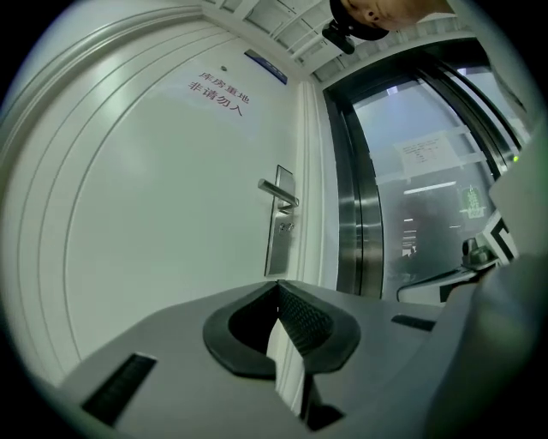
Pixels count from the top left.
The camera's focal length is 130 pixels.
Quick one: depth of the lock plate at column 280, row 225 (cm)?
35.9 centimeters
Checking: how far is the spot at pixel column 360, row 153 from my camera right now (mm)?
673 millimeters
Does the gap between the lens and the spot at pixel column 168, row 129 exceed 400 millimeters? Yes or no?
no
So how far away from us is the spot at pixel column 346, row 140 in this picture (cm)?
70.8 centimeters
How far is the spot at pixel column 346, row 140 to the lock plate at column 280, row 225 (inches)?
30.9 inches
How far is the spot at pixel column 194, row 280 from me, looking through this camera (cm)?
21.0 centimeters
